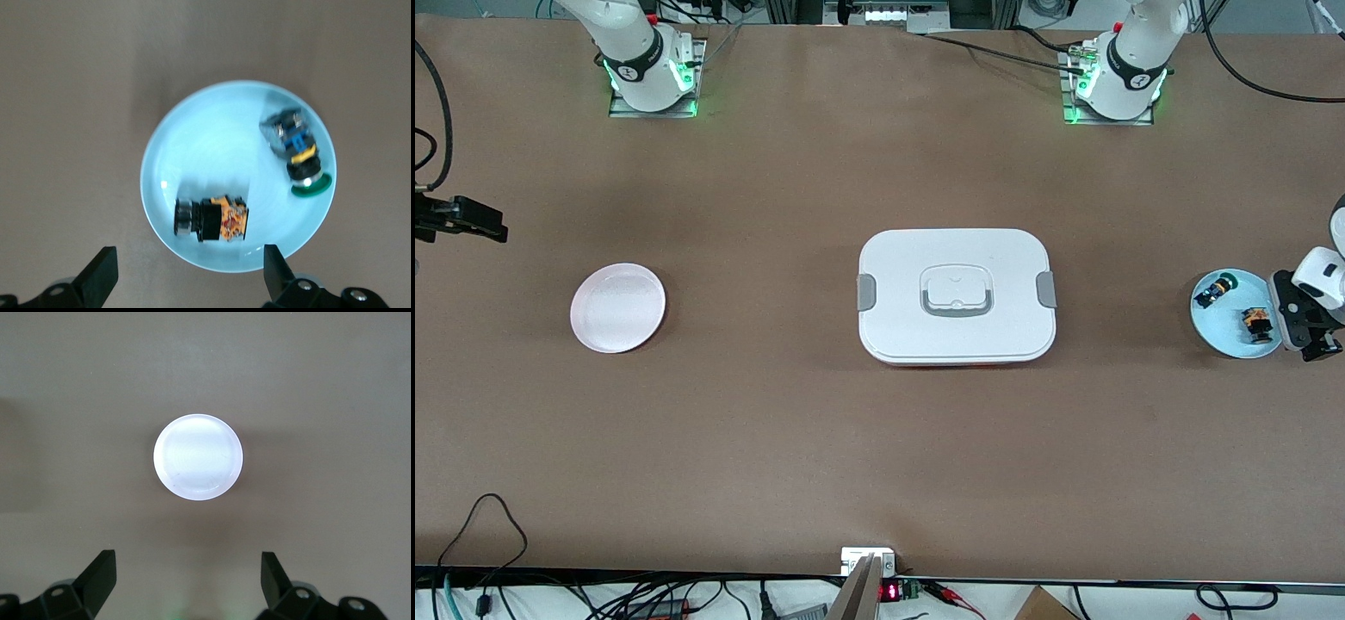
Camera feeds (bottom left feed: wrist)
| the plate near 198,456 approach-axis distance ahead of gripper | 14.7 in. |
